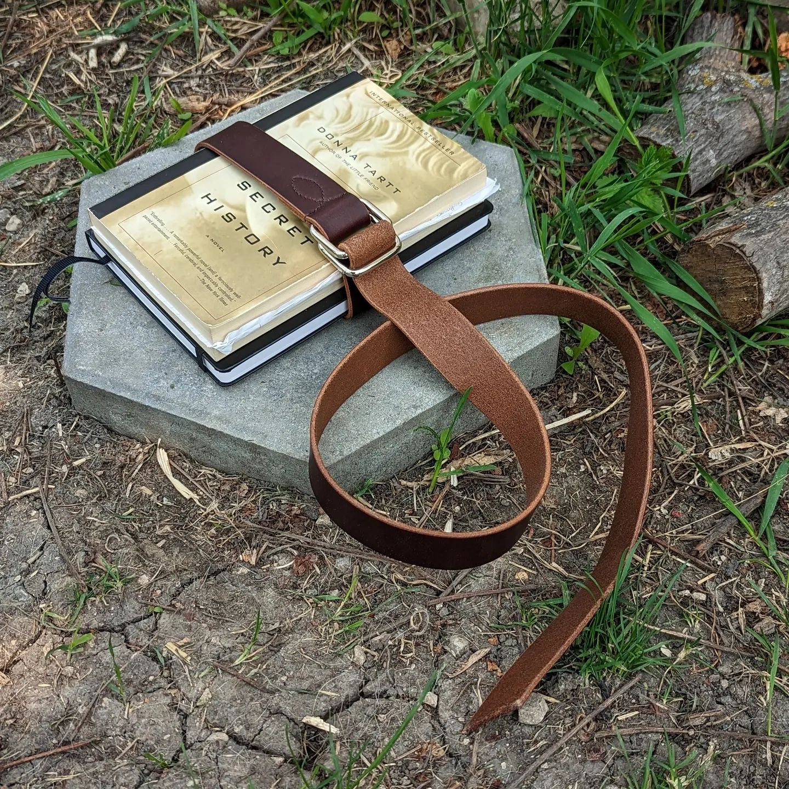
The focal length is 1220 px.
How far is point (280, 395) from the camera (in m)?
0.72
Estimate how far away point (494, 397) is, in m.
0.71
